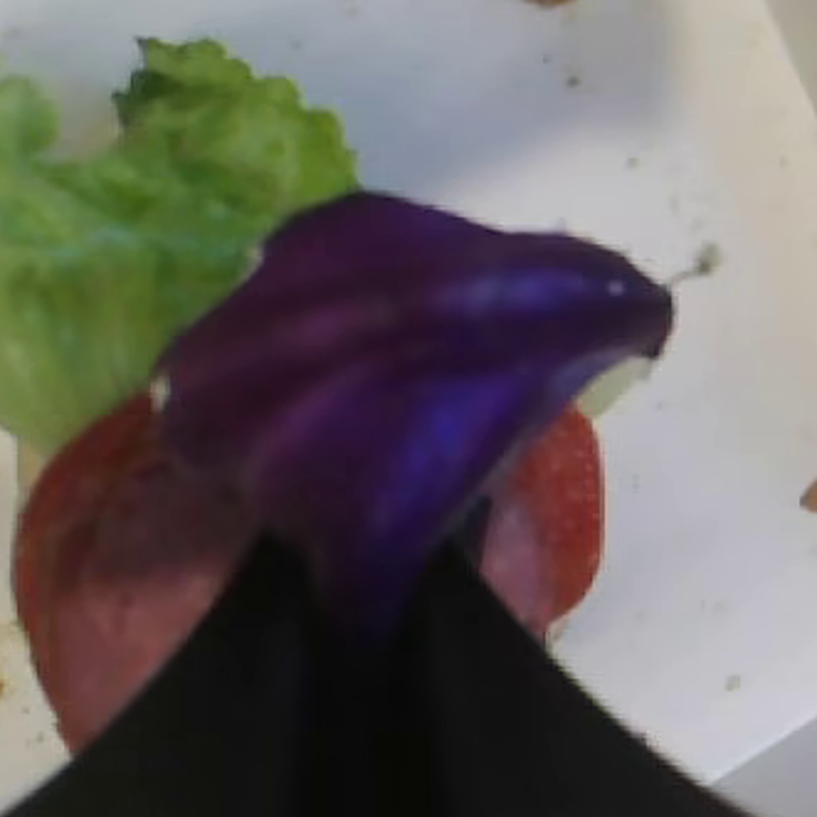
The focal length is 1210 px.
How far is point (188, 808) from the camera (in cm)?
6.7
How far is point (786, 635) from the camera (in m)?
0.218
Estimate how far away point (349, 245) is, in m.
0.116
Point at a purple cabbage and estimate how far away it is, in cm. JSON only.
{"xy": [403, 339], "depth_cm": 10.9}
